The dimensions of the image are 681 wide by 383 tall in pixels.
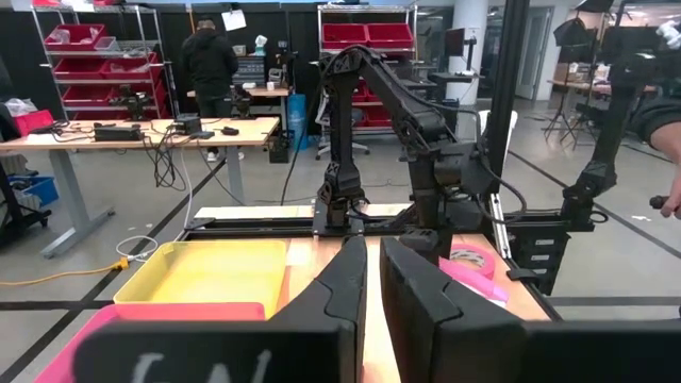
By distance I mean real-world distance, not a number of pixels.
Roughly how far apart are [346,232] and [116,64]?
13.760 ft

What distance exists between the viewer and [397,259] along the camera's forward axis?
0.087 meters

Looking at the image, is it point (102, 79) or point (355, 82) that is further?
point (102, 79)

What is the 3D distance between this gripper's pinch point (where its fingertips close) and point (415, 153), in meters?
0.469

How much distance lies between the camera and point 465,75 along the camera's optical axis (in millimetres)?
3500

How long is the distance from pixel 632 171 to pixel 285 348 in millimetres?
4693

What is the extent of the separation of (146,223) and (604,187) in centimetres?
292.0

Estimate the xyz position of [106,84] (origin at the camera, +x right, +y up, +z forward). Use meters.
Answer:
(-2.671, 1.246, 3.850)

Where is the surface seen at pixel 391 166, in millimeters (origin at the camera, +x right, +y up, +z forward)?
(518, 308, 3753)

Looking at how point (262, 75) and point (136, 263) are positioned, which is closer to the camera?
point (136, 263)

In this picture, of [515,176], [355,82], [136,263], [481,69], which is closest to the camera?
[355,82]

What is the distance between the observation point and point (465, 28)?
3481 mm

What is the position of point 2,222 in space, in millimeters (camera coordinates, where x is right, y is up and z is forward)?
(-2349, -193, 2353)

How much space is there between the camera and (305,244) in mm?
814

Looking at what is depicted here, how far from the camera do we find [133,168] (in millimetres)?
3897

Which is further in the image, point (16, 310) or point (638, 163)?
point (638, 163)

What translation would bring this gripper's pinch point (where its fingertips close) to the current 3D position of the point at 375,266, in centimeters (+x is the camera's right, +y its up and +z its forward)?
(5.7, -13.3, 62.1)

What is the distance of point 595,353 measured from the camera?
3.6 centimetres

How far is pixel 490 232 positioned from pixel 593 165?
28.4cm

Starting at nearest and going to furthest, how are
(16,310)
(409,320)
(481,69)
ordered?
1. (409,320)
2. (16,310)
3. (481,69)

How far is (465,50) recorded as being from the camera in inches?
140.83

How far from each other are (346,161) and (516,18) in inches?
17.38

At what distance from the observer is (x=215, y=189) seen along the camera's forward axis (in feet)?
10.656

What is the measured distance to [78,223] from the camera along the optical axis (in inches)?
99.44

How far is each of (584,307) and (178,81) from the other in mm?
4481

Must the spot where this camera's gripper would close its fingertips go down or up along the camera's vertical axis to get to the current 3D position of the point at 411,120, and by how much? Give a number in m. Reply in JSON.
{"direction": "up", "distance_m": 0.138}

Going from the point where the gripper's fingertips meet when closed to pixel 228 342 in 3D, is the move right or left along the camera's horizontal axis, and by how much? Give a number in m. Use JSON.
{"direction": "left", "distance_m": 0.022}
